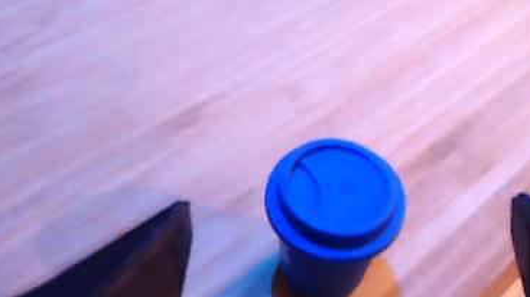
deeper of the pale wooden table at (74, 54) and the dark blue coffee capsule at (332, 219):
pale wooden table
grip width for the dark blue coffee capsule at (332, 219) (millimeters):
35
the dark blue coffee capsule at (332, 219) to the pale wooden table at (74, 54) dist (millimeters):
139
